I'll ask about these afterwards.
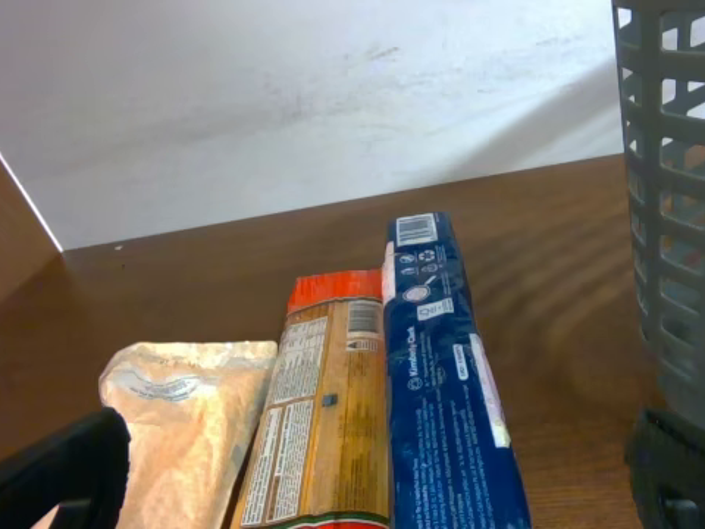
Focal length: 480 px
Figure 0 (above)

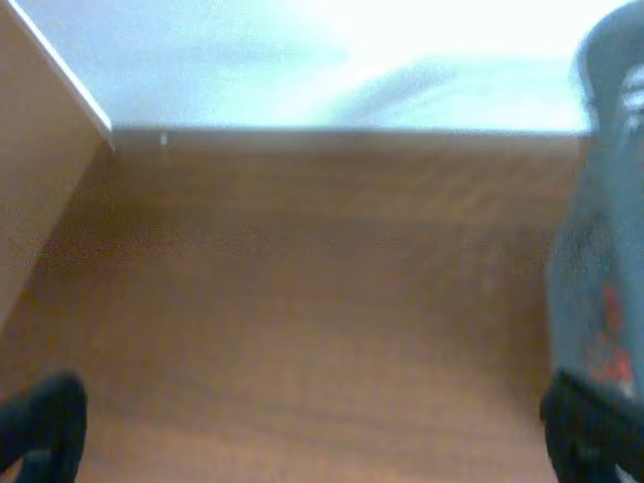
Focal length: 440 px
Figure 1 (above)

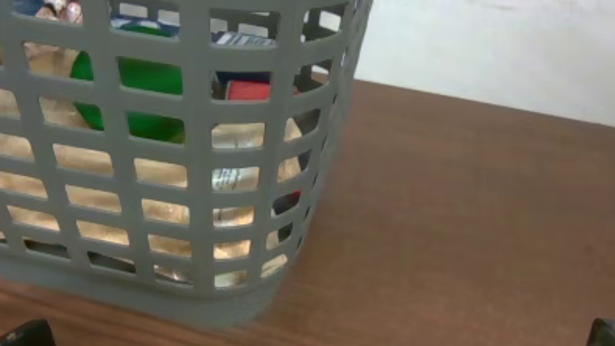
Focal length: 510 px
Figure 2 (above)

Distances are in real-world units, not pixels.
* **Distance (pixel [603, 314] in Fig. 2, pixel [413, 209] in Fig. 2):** 15.1 centimeters
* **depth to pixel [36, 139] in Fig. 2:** 21.9 centimeters
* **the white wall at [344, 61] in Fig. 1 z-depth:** 52.7 centimeters
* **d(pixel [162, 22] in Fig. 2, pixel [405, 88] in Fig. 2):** 30.8 centimeters
